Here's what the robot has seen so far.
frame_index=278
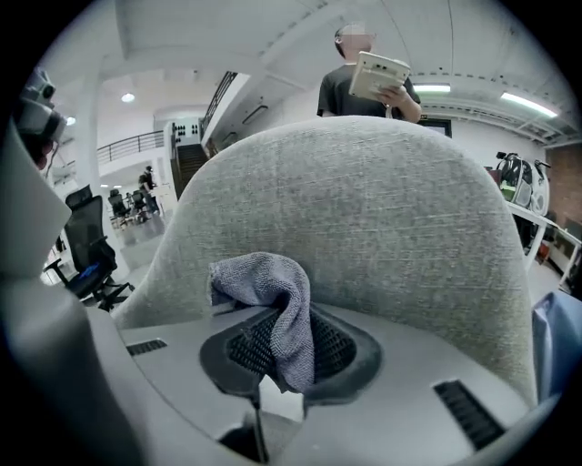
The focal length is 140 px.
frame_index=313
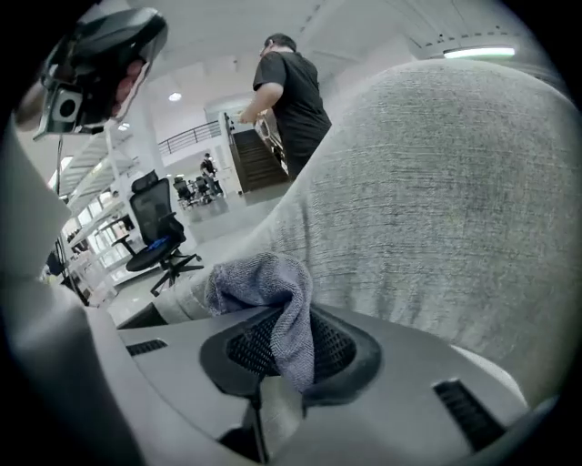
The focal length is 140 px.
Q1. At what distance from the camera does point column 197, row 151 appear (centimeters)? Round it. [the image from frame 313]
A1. 558

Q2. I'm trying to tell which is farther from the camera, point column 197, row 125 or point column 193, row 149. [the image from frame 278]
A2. point column 197, row 125

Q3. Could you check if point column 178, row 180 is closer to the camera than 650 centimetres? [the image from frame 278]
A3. Yes.

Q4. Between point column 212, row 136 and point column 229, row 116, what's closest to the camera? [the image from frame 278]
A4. point column 229, row 116

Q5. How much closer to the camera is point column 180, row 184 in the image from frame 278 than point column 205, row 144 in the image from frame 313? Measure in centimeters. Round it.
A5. 278

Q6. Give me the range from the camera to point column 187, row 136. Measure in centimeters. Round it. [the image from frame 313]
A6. 509

